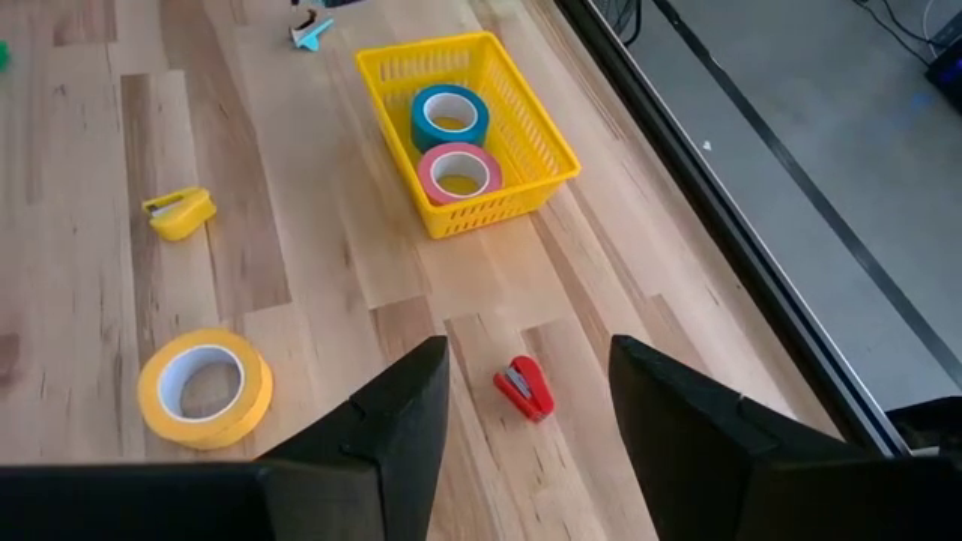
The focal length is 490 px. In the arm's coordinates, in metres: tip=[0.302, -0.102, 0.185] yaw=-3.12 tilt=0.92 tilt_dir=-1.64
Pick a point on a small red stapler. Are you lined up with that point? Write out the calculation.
Small red stapler: at (519, 382)
Where the gripper would land if lowered vertically: (462, 487)
Error right in the image ~ 0.031 m
Error up in the image ~ 0.058 m
Image right, in the arm's axes = (cos(yaw), sin(yaw)) = (cos(-3.12), sin(-3.12)) = (-1.000, -0.022)
Image up, in the arm's axes = (-sin(yaw), cos(yaw)) = (0.022, -1.000)
Move = error right * image right + error up * image up = 0.031 * (-1.000, -0.022) + 0.058 * (0.022, -1.000) = (-0.030, -0.059) m
Target = tip + move = (0.302, -0.102) + (-0.030, -0.059) = (0.272, -0.161) m
Length of the move = sqrt((-0.030)**2 + (-0.059)**2) = 0.066 m
Lined up (within 0.02 m)? 0.066 >= 0.02, so no
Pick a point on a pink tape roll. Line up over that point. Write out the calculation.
Pink tape roll: at (456, 158)
Where the gripper would land if lowered vertically: (462, 487)
Error right in the image ~ -0.015 m
Error up in the image ~ 0.217 m
Image right, in the arm's axes = (cos(yaw), sin(yaw)) = (cos(-3.12), sin(-3.12)) = (-1.000, -0.022)
Image up, in the arm's axes = (-sin(yaw), cos(yaw)) = (0.022, -1.000)
Move = error right * image right + error up * image up = -0.015 * (-1.000, -0.022) + 0.217 * (0.022, -1.000) = (0.020, -0.217) m
Target = tip + move = (0.302, -0.102) + (0.020, -0.217) = (0.322, -0.319) m
Length of the move = sqrt(0.020**2 + (-0.217)**2) = 0.218 m
Lined up to begin with (within 0.02 m)? 0.218 >= 0.02, so no
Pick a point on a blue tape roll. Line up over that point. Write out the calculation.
Blue tape roll: at (445, 99)
Where the gripper would land if lowered vertically: (462, 487)
Error right in the image ~ -0.027 m
Error up in the image ~ 0.271 m
Image right, in the arm's axes = (cos(yaw), sin(yaw)) = (cos(-3.12), sin(-3.12)) = (-1.000, -0.022)
Image up, in the arm's axes = (-sin(yaw), cos(yaw)) = (0.022, -1.000)
Move = error right * image right + error up * image up = -0.027 * (-1.000, -0.022) + 0.271 * (0.022, -1.000) = (0.033, -0.270) m
Target = tip + move = (0.302, -0.102) + (0.033, -0.270) = (0.335, -0.372) m
Length of the move = sqrt(0.033**2 + (-0.270)**2) = 0.272 m
Lined up to begin with (within 0.02 m)? 0.272 >= 0.02, so no
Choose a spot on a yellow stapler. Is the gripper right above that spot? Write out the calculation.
Yellow stapler: at (182, 209)
Where the gripper would land if lowered vertically: (462, 487)
Error right in the image ~ -0.188 m
Error up in the image ~ 0.154 m
Image right, in the arm's axes = (cos(yaw), sin(yaw)) = (cos(-3.12), sin(-3.12)) = (-1.000, -0.022)
Image up, in the arm's axes = (-sin(yaw), cos(yaw)) = (0.022, -1.000)
Move = error right * image right + error up * image up = -0.188 * (-1.000, -0.022) + 0.154 * (0.022, -1.000) = (0.191, -0.150) m
Target = tip + move = (0.302, -0.102) + (0.191, -0.150) = (0.493, -0.252) m
Length of the move = sqrt(0.191**2 + (-0.150)**2) = 0.243 m
Lined up (within 0.02 m)? 0.243 >= 0.02, so no
